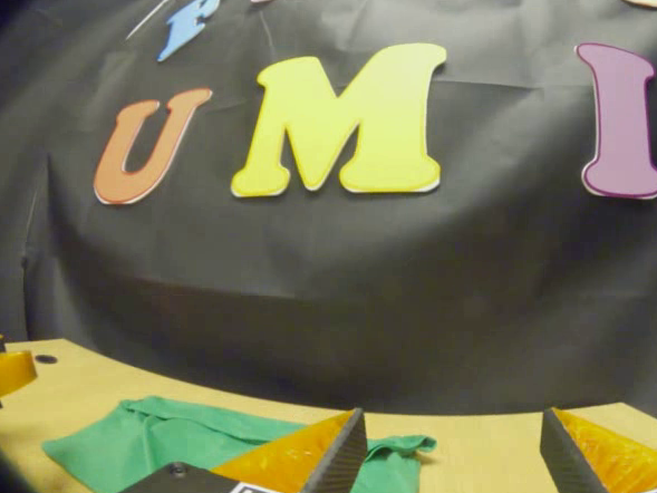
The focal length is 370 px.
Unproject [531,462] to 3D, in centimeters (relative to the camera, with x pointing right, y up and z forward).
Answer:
(18.3, -25.5, 25.7)

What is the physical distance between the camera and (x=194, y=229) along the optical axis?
1.982 feet

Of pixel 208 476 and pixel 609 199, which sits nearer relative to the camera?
pixel 208 476

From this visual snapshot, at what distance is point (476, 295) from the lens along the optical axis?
439 mm

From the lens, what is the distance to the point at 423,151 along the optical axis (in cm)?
48.6

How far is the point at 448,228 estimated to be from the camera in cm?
45.5

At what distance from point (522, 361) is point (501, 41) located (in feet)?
2.005

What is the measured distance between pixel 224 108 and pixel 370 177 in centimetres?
38.3

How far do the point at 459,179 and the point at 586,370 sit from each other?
366 millimetres

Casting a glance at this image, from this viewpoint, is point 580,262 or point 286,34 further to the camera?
point 286,34

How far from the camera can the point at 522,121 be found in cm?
43.5

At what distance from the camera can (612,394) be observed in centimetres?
35.2

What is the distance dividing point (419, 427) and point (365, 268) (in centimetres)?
25.2

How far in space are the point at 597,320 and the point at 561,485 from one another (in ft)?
1.350

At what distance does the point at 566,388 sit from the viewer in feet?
1.257

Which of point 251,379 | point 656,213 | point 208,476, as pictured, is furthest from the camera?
point 251,379

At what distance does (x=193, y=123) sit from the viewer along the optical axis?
68.0cm

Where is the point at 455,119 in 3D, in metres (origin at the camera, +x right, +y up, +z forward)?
(0.175, 0.218, 0.478)

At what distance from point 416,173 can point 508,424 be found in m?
0.409

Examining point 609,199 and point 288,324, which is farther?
point 288,324

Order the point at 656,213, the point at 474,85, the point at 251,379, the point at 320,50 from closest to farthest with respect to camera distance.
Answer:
1. the point at 656,213
2. the point at 474,85
3. the point at 251,379
4. the point at 320,50

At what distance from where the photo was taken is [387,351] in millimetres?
474

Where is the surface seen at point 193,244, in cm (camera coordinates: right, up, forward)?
(-24.1, 0.6, 59.8)
